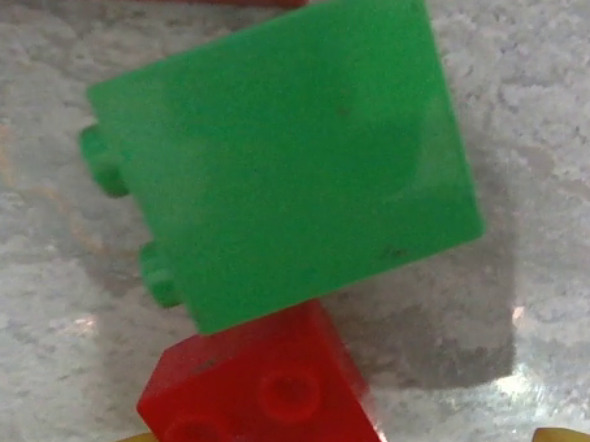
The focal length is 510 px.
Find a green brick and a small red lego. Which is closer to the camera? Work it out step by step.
Green brick: pixel (286, 152), depth ≈ 5.8 cm
Small red lego: pixel (252, 406), depth ≈ 8.0 cm
Comparison: 5.8 < 8.0
Answer: green brick
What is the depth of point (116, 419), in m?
0.101
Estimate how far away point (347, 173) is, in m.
0.059
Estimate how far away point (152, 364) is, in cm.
9.8
